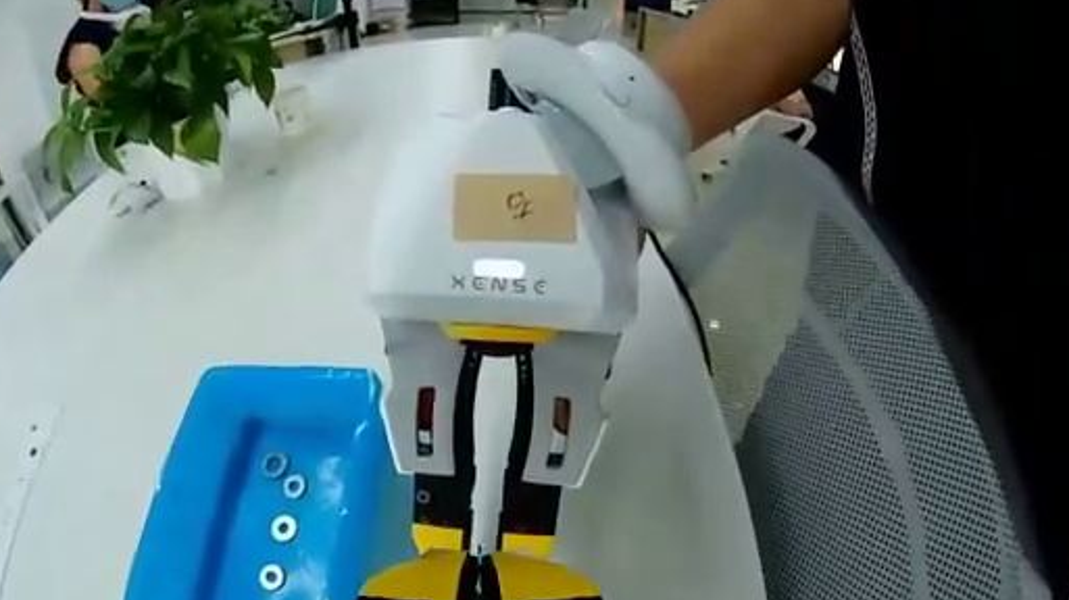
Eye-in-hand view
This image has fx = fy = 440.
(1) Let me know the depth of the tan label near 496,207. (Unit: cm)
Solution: 8.9 centimeters
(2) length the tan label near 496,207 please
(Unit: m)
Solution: 0.025 meters
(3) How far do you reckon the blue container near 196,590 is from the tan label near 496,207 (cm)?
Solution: 25.9 centimeters
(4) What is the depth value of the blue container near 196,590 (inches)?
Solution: 7.5 inches
